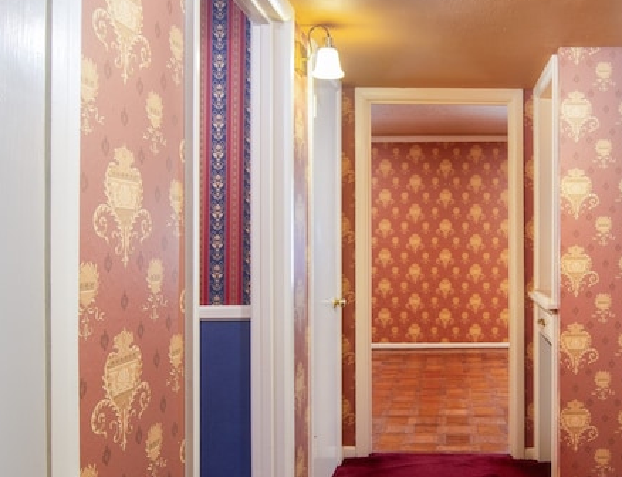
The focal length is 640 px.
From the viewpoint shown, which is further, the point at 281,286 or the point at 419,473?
the point at 419,473

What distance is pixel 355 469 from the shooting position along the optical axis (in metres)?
3.55

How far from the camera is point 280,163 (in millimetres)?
2386

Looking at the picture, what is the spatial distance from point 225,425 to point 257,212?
0.88m

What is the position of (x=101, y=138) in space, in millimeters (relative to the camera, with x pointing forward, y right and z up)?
(1008, -323, 156)

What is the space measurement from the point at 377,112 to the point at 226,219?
3004 millimetres

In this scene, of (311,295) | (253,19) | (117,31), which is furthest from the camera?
(311,295)

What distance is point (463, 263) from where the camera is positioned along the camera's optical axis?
259 inches

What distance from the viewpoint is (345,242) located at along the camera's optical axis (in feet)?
12.4

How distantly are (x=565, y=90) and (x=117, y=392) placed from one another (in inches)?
99.0

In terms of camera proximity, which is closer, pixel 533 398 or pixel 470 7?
pixel 470 7

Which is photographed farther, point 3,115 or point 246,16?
point 246,16

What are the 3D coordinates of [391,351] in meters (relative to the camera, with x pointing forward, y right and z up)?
(6.65, 0.84, -1.17)

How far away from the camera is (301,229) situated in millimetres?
2750

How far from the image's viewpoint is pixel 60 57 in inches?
33.0

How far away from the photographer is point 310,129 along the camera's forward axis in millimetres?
2871

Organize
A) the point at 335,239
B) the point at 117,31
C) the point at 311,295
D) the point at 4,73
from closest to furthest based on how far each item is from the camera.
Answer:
1. the point at 4,73
2. the point at 117,31
3. the point at 311,295
4. the point at 335,239

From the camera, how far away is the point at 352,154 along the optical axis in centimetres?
376

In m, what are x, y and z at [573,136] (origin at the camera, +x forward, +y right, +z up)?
(2.88, 1.21, 0.47)

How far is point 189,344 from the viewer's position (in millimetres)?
1371

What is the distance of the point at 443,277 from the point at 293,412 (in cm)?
435

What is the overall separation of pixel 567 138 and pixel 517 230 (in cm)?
92

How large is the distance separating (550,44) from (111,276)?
242cm
